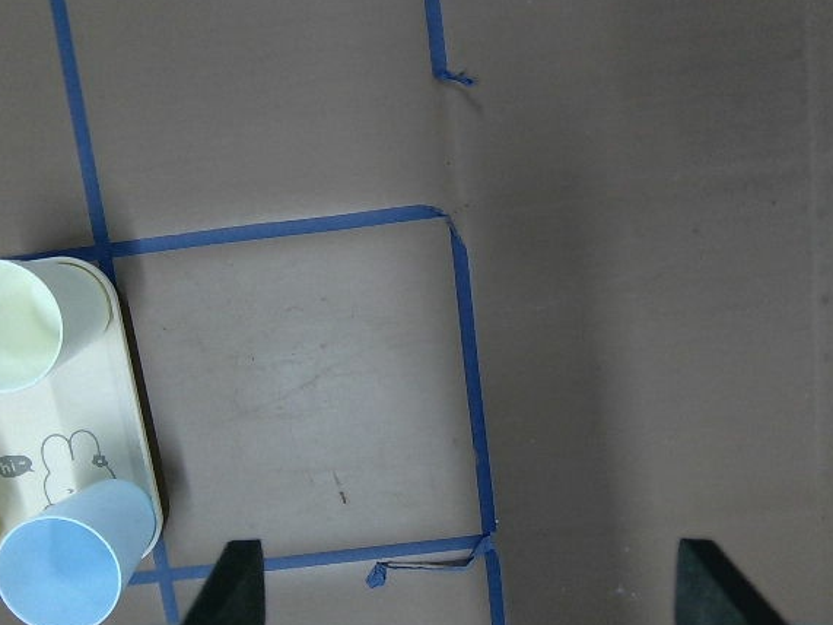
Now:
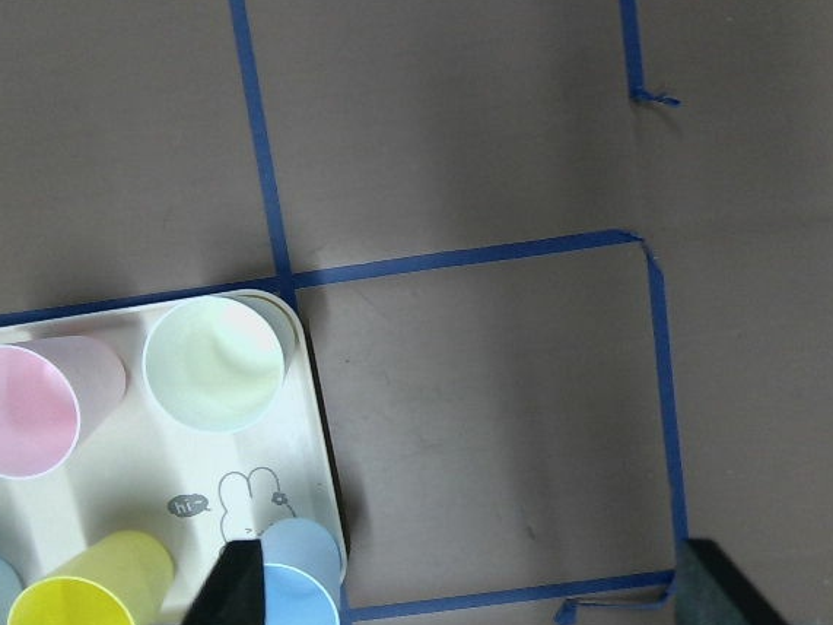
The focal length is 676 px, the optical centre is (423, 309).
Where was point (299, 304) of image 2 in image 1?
[116, 272]
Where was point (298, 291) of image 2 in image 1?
[115, 259]
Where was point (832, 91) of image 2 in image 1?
[624, 78]
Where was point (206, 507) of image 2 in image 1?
[30, 468]
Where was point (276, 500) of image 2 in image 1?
[97, 462]
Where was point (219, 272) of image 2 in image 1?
[39, 240]
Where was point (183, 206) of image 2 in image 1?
[3, 174]
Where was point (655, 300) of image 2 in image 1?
[459, 275]
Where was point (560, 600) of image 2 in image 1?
[372, 563]
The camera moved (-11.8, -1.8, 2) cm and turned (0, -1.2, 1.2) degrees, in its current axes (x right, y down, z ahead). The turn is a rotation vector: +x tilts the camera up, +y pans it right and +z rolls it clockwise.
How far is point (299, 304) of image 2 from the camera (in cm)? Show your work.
Match in image 1: (116, 272)
Lens distortion: small
With the camera's turn undone = (116, 272) rotated by (0, 1.2, -1.2) degrees = (132, 279)
Disparity in x = 132 - 299 = -167 px
Pixels from centre = 132 - 423 = -291 px
Depth = (focal length * move right - pixels from centre * move ahead) / disparity = (676 * (-11.8) - (-291) * 2) / (-167) = (-7976.8 - (-582)) / (-167) = -7394.8 / (-167) = 44.3 cm
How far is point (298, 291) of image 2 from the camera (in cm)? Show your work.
Match in image 1: (115, 259)
Lens distortion: small
With the camera's turn undone = (115, 259) rotated by (0, 1.2, -1.2) degrees = (131, 266)
Disparity in x = 131 - 298 = -167 px
Pixels from centre = 131 - 423 = -292 px
Depth = (focal length * move right - pixels from centre * move ahead) / disparity = (676 * (-11.8) - (-292) * 2) / (-167) = (-7976.8 - (-584)) / (-167) = -7392.8 / (-167) = 44.3 cm
